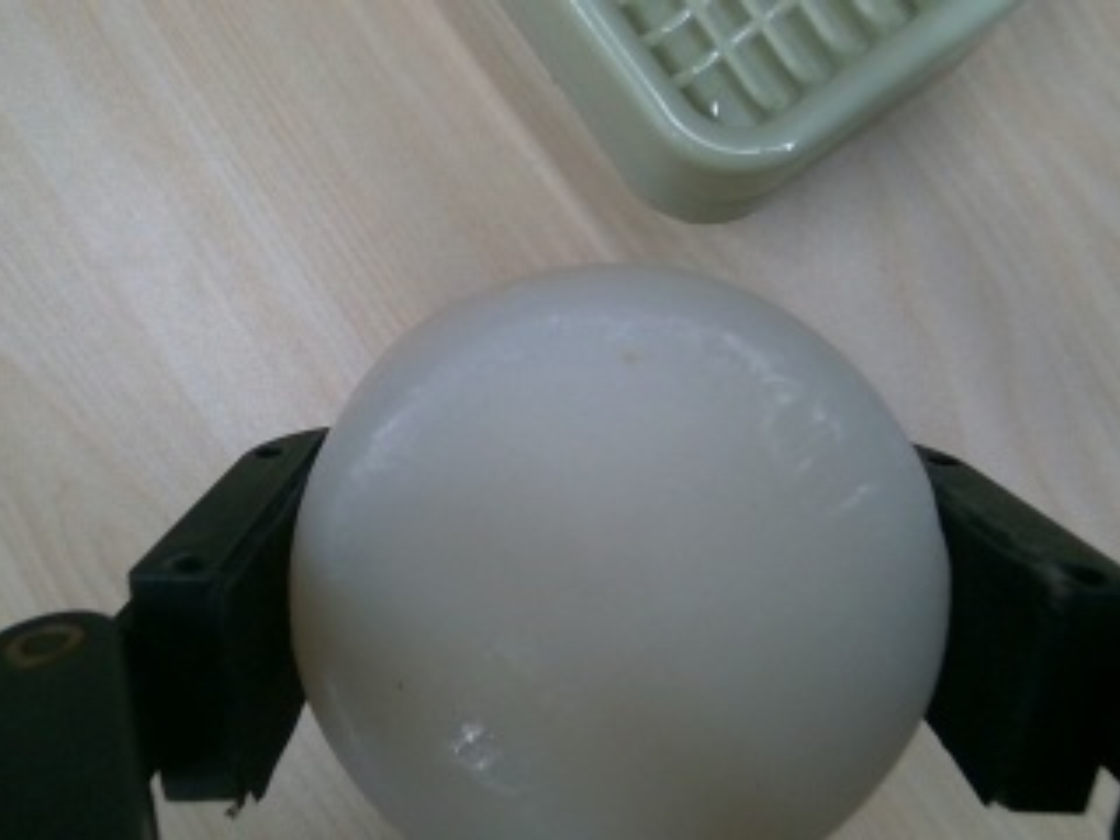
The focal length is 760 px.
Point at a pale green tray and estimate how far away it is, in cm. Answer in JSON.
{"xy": [722, 89], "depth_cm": 14.9}
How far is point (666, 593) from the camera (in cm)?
6.9
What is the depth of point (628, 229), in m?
0.163
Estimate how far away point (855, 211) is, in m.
0.160
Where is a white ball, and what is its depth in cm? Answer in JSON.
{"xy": [624, 579], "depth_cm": 6.9}
